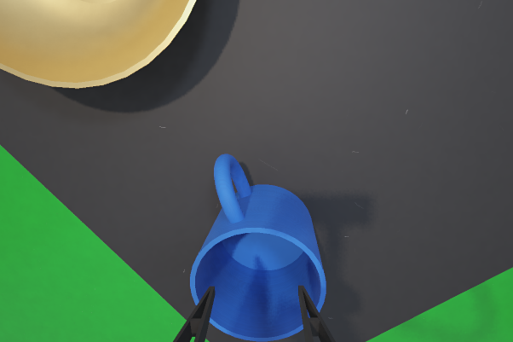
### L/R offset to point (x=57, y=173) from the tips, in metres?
left 0.17 metres

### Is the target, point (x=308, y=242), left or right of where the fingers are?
right

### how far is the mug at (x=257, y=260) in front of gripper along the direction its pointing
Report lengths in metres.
0.10 metres

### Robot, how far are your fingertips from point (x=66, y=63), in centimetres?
18 centimetres

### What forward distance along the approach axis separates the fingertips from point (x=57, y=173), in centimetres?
11 centimetres

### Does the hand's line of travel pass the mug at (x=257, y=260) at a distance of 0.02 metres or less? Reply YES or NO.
NO

